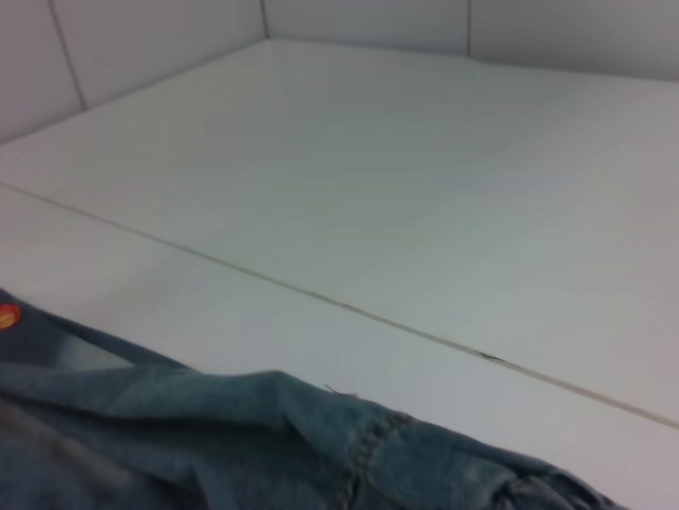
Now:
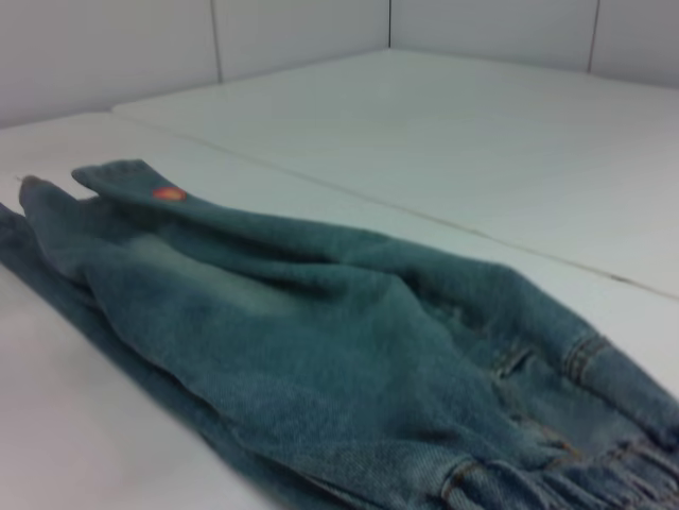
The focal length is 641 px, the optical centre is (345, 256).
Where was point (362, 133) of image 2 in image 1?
[239, 162]
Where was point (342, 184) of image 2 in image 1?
[214, 242]
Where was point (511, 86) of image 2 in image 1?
[395, 76]
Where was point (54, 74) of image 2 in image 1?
out of view
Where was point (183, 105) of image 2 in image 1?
[42, 143]
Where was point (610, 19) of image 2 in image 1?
[484, 0]
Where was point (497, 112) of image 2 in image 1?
[380, 115]
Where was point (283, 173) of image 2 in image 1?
[151, 234]
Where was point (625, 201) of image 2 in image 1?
[503, 230]
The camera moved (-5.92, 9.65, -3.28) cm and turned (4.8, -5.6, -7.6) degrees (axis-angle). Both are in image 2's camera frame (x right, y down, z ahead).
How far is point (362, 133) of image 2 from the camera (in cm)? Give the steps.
Match in image 1: (239, 162)
Lens distortion: small
With the camera's turn undone = (239, 162) rotated by (-4.8, 5.6, 7.6) degrees = (313, 208)
Parallax in y = 208 - 133 = 75 px
Pixels from centre = 208 - 256 = -48 px
Depth = (focal length * move down - pixels from centre * move ahead) / parallax = (641 * 9.65 - (-48) * (-3.28)) / 75 = (6185.65 - 157.44) / 75 = 6028.21 / 75 = 80.4 cm
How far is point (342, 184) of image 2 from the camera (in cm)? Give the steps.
Match in image 1: (214, 242)
Lens distortion: small
With the camera's turn undone = (214, 242) rotated by (-4.8, 5.6, 7.6) degrees = (277, 283)
Parallax in y = 283 - 184 = 99 px
Pixels from centre = 283 - 256 = 27 px
Depth = (focal length * move down - pixels from centre * move ahead) / parallax = (641 * 9.65 - 27 * (-3.28)) / 99 = (6185.65 - (-88.56)) / 99 = 6274.21 / 99 = 63.4 cm
